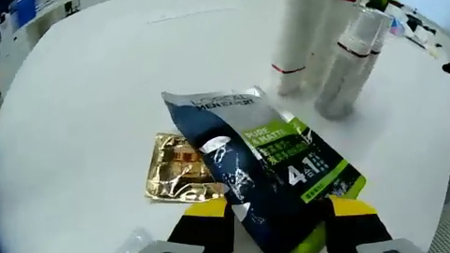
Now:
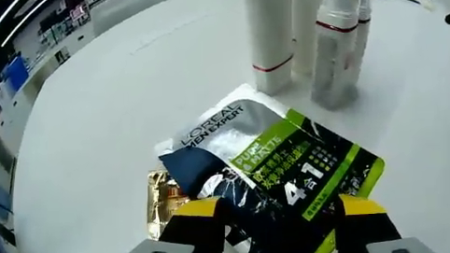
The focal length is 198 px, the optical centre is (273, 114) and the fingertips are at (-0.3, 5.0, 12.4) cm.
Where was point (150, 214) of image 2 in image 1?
[151, 172]
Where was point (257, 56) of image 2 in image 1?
[280, 58]
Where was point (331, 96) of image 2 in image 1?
[332, 108]
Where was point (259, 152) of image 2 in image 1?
[267, 135]
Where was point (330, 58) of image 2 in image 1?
[342, 76]
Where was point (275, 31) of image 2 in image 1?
[302, 42]
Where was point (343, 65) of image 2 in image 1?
[349, 84]
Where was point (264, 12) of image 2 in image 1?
[299, 25]
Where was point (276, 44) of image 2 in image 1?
[299, 53]
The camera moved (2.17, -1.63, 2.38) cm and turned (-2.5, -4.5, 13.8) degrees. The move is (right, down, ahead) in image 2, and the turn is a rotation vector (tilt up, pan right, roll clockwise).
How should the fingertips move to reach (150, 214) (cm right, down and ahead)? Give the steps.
Match in image 1: (151, 172)
Lens distortion: too large to triangulate
Depth by eye ≈ 11.6 cm
Right of the camera ≈ -9.5 cm
Down from the camera ≈ 7.7 cm
Offset = (right, down, depth) - fingertips = (-9.5, 7.7, 11.6) - (-0.3, 5.0, 12.4) = (-9.2, 2.7, -0.8) cm
If I closed now, would that point be between the fingertips? no
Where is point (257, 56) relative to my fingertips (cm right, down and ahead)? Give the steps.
Match in image 1: (280, 58)
Lens distortion: small
Corrected for the turn = (280, 58) rotated by (2.5, 4.5, -13.8) degrees = (281, 46)
Parallax in x = 281 - 257 = 24 px
Pixels from centre = 281 - 273 = 8 px
Depth = (focal length * move right - pixels from centre * move ahead) / parallax = (198 * 2.17 - 8 * 2.38) / 24 = (429.66 - 19.04) / 24 = 410.62 / 24 = 17.1 cm
Right of the camera ≈ -1.4 cm
Down from the camera ≈ -5.2 cm
Offset = (right, down, depth) - fingertips = (-1.4, -5.2, 17.1) - (-0.3, 5.0, 12.4) = (-1.1, -10.2, 4.7) cm
If I closed now, would that point be between the fingertips? no
